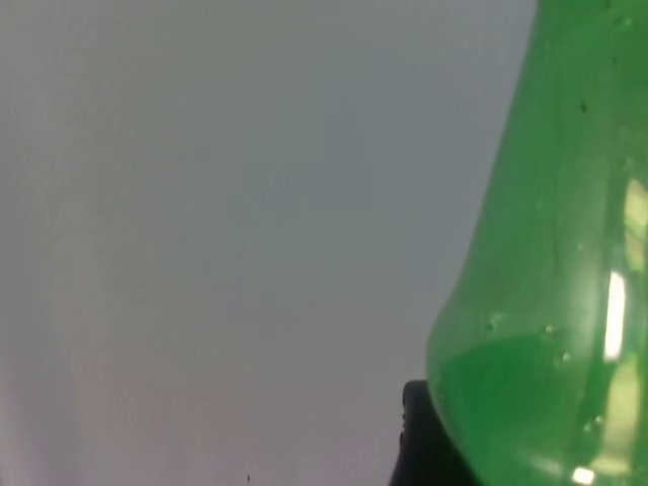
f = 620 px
<question>Could you estimate how much farther the point at column 323, row 161 is from the camera than the point at column 134, row 408? Give it in cm. No need to be exact.</question>
<answer>5</answer>
<question>delta depth the point at column 368, row 394 vs the point at column 272, row 107? Give it in cm. No need to be exact.</question>
<answer>7</answer>
<question>Quick one: depth of the point at column 406, row 159? Give it in cm. No need to be exact.</question>
<answer>38</answer>
<question>What is the depth value of the point at column 293, row 287? Give it in cm. No need to be exact.</question>
<answer>34</answer>
<question>Report the depth value at the point at column 347, row 156. Give it in cm. No need to be exact.</question>
<answer>35</answer>
<question>Any idea how far the point at column 323, row 161 is from the point at column 134, row 408? Give it in cm. No need to be exact.</question>
<answer>16</answer>
